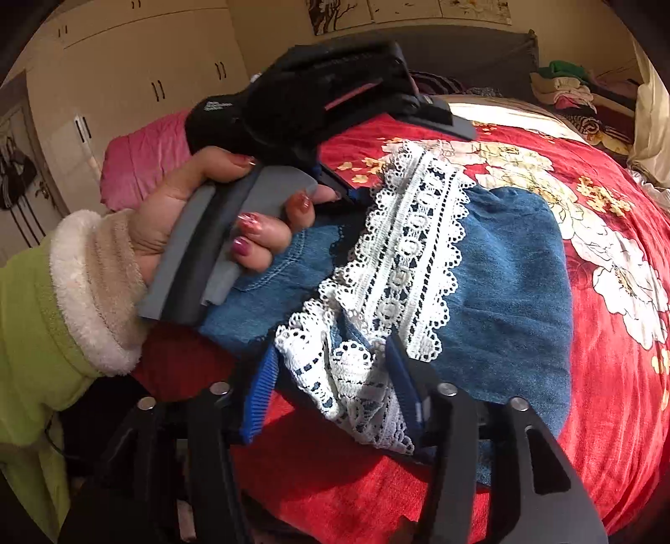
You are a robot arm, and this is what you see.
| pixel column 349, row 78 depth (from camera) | 4 in |
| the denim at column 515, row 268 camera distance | 5 in |
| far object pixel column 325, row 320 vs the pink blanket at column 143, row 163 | the pink blanket at column 143, row 163 |
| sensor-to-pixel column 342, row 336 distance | 5 in |
